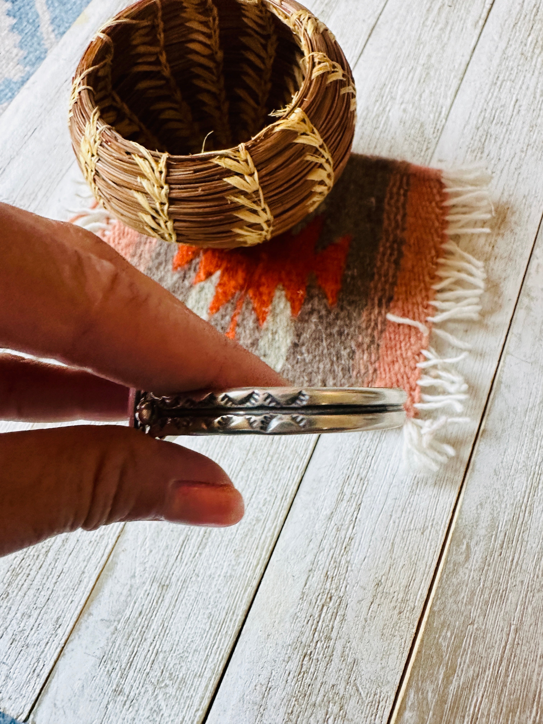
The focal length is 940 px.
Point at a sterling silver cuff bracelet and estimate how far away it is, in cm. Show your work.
Pixel: (268, 411)
Opposite edges: (132, 415), (403, 409)
Size in pixels = sqrt((403 - 132)^2 + (415 - 409)^2) = 271 px
Physical size: about 6.4 cm
Distance = focal length * physical size / size in pixels = 940 * 6.4 / 271 = 22.2 cm
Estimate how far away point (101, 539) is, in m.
0.300
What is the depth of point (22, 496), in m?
0.220
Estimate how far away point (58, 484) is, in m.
0.224
